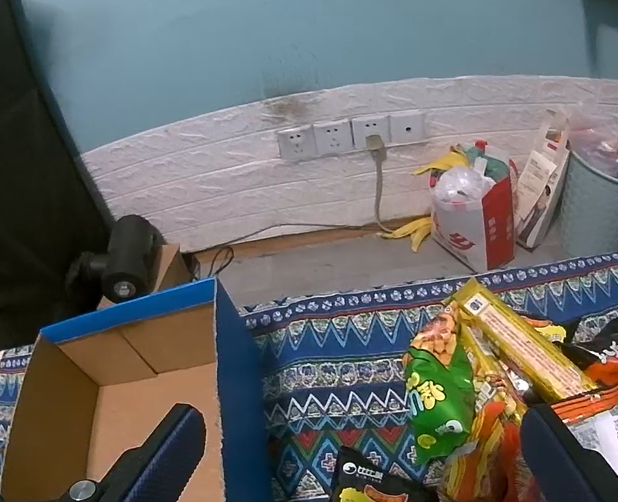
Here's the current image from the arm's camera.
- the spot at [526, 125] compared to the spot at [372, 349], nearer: spot at [372, 349]
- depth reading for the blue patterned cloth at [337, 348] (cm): 36.9
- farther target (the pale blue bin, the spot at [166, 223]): spot at [166, 223]
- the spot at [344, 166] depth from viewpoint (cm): 93.2
